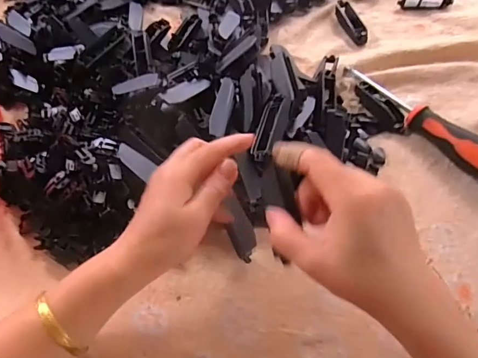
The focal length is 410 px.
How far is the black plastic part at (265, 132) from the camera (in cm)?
38.0
